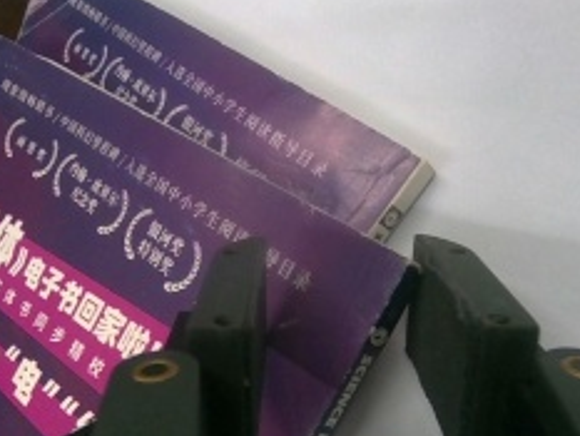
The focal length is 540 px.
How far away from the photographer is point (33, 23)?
21.2cm

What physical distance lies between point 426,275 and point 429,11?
2.99 inches

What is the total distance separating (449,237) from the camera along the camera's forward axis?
0.109m

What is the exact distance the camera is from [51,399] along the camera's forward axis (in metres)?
0.134

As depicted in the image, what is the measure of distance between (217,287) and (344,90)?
75mm

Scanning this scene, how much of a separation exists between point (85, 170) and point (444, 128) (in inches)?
3.92

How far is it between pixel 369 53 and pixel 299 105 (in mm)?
22

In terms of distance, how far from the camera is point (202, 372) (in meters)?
0.070

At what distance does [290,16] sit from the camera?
6.27 inches

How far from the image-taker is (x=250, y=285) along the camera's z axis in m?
0.082

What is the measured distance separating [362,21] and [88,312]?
0.345 feet

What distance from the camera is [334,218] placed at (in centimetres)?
10.2

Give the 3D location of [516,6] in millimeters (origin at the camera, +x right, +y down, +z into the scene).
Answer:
(49, -46, 120)

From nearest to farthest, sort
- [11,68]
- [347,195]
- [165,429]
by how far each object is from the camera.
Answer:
[165,429] < [347,195] < [11,68]

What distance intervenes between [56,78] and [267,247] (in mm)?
111

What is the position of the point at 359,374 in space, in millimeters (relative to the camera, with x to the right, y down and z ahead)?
(12, 27, 92)

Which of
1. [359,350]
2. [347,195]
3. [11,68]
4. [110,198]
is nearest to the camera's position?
[359,350]

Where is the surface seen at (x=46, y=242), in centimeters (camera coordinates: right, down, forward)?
(-7.2, 0.7, 15.9)

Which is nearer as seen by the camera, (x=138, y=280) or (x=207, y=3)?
(x=138, y=280)

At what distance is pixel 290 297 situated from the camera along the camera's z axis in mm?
98

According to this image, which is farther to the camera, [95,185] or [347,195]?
[95,185]

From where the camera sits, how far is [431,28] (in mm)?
130

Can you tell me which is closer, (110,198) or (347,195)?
(347,195)
